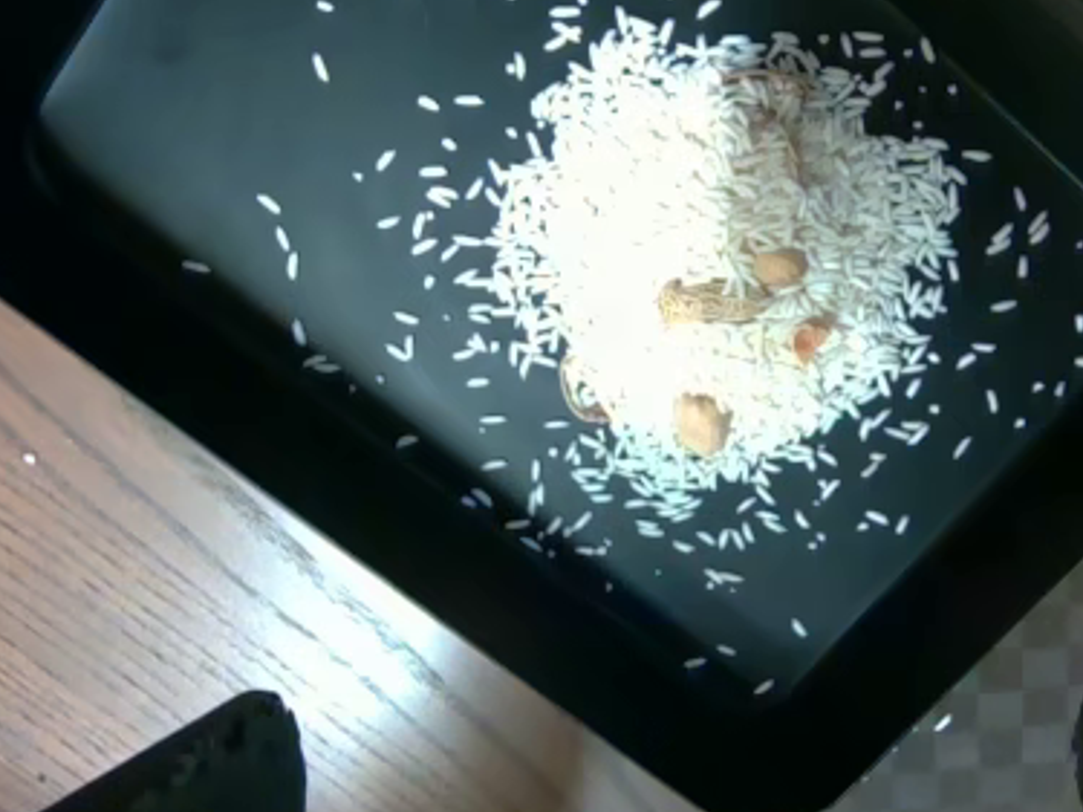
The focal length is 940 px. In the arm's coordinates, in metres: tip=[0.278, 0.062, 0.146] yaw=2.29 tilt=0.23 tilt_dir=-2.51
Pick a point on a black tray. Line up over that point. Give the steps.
Black tray: at (70, 148)
Where the gripper would land: (669, 408)
Error right in the picture ≈ -0.150 m
Error up in the picture ≈ 0.064 m
Picture right, in the arm's axes = (cos(yaw), sin(yaw)) = (cos(2.29), sin(2.29)) = (-0.659, 0.752)
Picture up, in the arm's axes = (-sin(yaw), cos(yaw)) = (-0.752, -0.659)
Move = error right × picture right + error up × picture up = -0.150 × (-0.659, 0.752) + 0.064 × (-0.752, -0.659) = (0.051, -0.155) m
Goal = tip + move = (0.278, 0.062) + (0.051, -0.155) = (0.329, -0.093) m
Length of the move = √(0.051² + (-0.155)²) = 0.163 m
Lined up to begin with (within 0.02 m)? 0.163 ≥ 0.02, so no
